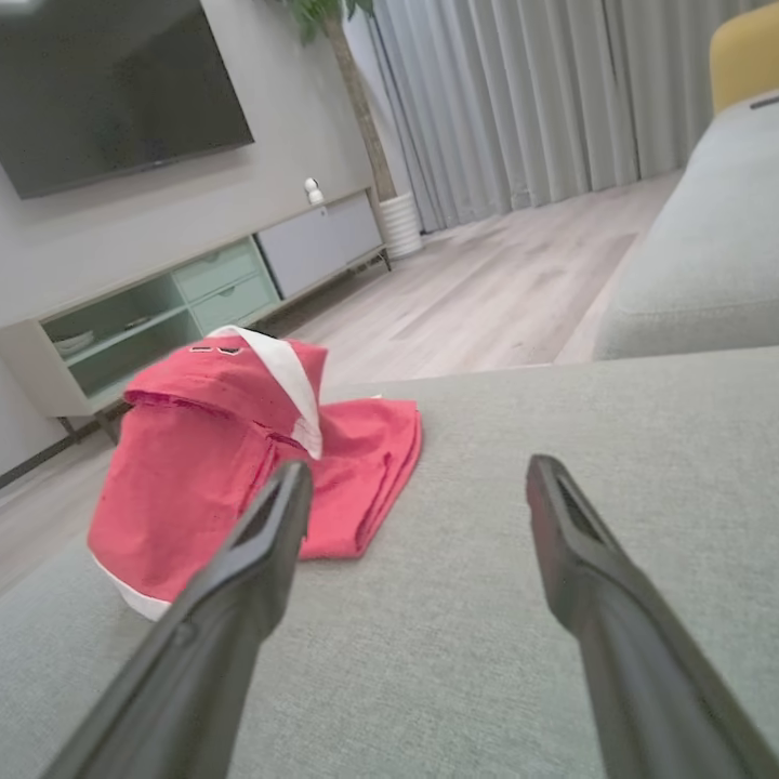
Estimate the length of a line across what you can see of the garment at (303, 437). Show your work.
Actual size ≈ 21.6 cm
Edges: (99, 500), (415, 404)
Size in pixels = sqrt((415 - 99)^2 + (500 - 404)^2) = 330 px
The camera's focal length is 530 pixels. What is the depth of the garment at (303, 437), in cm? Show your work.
Distance = focal length * actual size / size in pixels = 530 * 21.6 / 330 = 34.7 cm
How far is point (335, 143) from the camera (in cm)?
336.0
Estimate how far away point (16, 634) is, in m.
0.362
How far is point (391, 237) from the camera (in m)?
3.375
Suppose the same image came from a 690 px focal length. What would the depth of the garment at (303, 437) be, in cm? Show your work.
Distance = focal length * actual size / size in pixels = 690 * 21.6 / 330 = 45.2 cm
